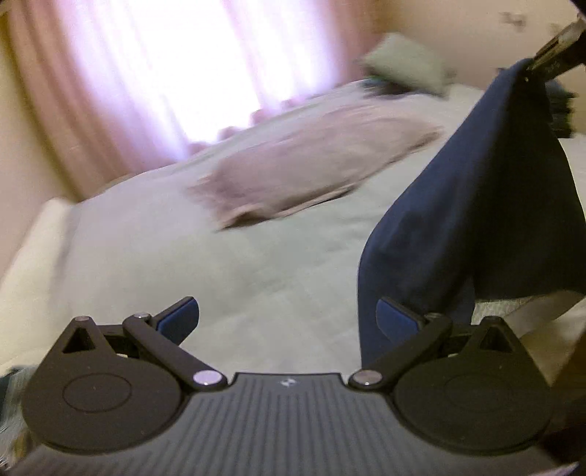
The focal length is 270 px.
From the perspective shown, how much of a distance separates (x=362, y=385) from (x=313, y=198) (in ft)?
1.734

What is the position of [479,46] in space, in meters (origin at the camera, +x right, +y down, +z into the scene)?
(1.234, -1.297, 1.101)

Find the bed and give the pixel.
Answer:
(183, 264)

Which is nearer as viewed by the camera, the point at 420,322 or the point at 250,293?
the point at 420,322

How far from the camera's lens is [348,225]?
0.538 m

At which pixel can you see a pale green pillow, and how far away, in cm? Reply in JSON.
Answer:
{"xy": [403, 64], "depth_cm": 85.7}

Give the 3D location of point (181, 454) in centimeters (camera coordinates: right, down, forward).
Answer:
(-2.1, 4.0, 3.6)

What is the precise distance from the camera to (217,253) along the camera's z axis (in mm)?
512

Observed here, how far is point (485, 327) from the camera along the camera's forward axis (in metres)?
0.073

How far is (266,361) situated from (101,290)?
0.435 m

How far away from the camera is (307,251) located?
0.504 meters

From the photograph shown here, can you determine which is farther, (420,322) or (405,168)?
(405,168)

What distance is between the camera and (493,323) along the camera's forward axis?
7.4 centimetres

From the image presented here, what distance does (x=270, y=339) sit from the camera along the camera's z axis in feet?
1.343

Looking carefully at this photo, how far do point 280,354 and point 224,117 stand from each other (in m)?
1.387

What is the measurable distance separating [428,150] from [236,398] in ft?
2.571

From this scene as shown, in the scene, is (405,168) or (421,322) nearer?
(421,322)

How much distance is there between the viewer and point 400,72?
876 millimetres

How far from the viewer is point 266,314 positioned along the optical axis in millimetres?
436
